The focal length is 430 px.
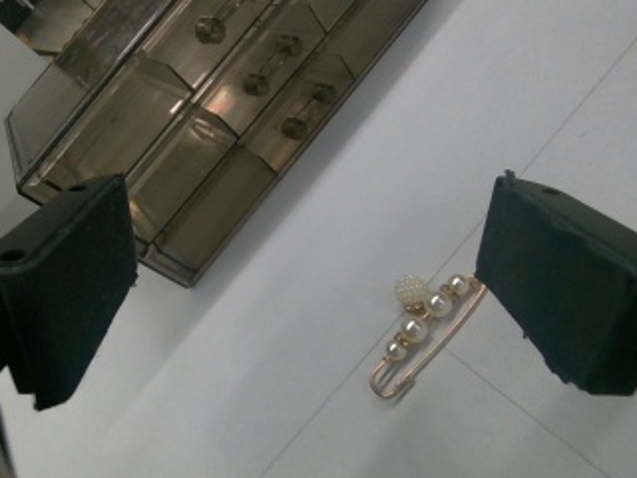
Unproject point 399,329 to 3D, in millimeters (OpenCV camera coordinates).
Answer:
(30, 34, 165)

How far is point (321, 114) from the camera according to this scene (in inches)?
9.43

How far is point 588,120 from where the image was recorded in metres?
0.17

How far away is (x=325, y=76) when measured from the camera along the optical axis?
9.20 inches

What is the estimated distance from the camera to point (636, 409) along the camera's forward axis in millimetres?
124

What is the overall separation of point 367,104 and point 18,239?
20.3 centimetres

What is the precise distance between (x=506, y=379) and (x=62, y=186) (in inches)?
7.24

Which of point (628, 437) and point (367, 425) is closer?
point (628, 437)

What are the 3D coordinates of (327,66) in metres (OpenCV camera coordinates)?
(0.004, -0.092, 0.232)

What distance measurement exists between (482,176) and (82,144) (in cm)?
16.6

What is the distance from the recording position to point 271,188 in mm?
243

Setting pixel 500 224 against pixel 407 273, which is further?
pixel 407 273

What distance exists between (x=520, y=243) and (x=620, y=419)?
0.241ft

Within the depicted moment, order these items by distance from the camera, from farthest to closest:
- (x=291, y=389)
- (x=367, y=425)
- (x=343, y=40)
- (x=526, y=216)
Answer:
(x=343, y=40) > (x=291, y=389) > (x=367, y=425) > (x=526, y=216)

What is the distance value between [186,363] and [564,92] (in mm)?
207

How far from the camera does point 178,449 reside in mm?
188

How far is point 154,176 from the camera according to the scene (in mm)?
200

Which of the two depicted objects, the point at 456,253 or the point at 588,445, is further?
the point at 456,253

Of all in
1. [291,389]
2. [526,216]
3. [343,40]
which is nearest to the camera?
[526,216]

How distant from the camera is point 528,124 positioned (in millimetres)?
183

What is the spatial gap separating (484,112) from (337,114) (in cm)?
8.2

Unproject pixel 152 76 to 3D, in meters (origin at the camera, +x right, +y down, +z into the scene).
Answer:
(-0.072, -0.070, 0.180)

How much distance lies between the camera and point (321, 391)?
0.17 meters
